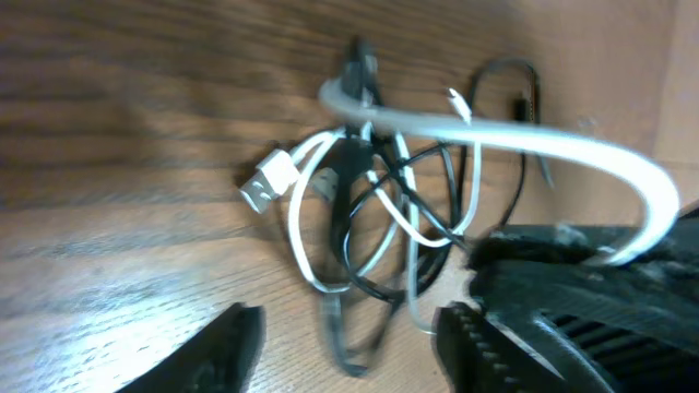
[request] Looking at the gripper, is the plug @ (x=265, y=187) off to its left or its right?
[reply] left
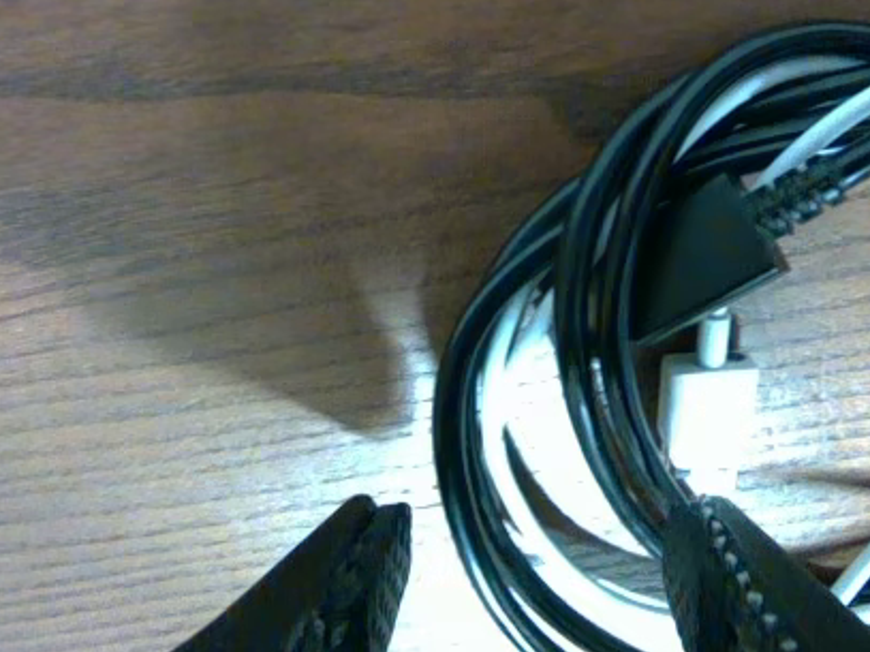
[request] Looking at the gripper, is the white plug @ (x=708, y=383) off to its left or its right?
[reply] right
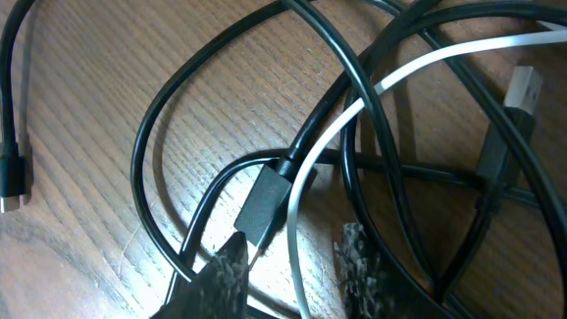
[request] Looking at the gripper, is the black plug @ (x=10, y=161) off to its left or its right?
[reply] left
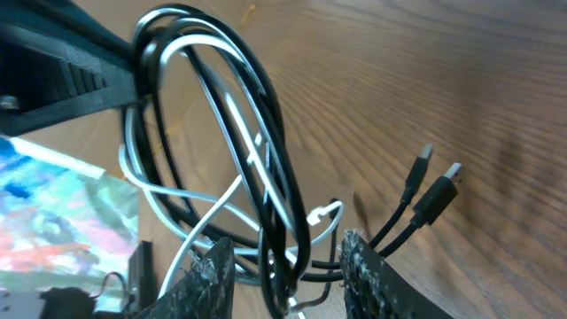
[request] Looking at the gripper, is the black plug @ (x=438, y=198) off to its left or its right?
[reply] right
